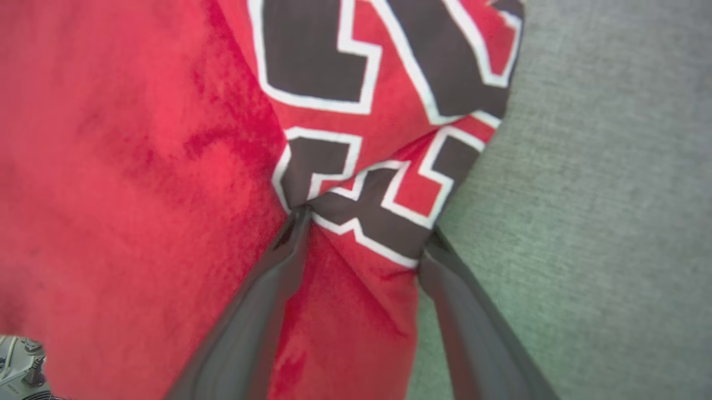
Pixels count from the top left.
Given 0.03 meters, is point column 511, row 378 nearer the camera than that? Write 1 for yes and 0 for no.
0
